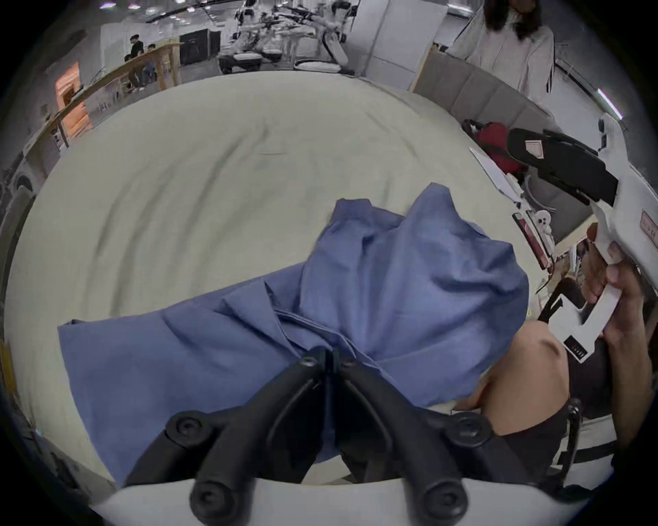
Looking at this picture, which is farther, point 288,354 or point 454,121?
point 454,121

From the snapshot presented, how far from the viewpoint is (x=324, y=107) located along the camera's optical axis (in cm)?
33.7

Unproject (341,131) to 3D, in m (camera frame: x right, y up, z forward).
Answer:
(0.021, 0.227, 0.285)

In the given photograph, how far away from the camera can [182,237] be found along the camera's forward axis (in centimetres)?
14.2

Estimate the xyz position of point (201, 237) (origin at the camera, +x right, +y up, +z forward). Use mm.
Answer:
(-112, 23, 146)

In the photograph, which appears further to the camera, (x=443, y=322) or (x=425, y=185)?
(x=425, y=185)

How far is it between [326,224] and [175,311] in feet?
0.483

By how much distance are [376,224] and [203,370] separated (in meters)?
0.190

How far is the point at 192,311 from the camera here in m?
0.110

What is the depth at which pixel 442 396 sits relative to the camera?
123 mm

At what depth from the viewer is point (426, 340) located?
5.48 inches

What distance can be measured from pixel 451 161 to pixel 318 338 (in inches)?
18.48

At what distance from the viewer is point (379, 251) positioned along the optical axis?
6.54 inches

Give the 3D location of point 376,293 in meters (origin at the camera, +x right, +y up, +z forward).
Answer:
(0.036, -0.023, 0.146)

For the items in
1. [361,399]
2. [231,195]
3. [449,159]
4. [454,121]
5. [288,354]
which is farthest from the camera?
[454,121]

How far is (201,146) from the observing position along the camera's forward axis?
0.678ft

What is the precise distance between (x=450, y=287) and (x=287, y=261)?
152 mm

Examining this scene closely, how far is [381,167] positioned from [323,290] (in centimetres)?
20.9

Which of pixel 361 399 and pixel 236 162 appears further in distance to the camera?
pixel 236 162

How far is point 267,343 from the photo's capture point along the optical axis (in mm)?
114

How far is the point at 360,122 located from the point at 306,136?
0.151 m

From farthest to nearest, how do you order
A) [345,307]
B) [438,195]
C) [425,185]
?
[425,185], [438,195], [345,307]

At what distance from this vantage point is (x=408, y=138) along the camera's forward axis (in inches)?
13.46
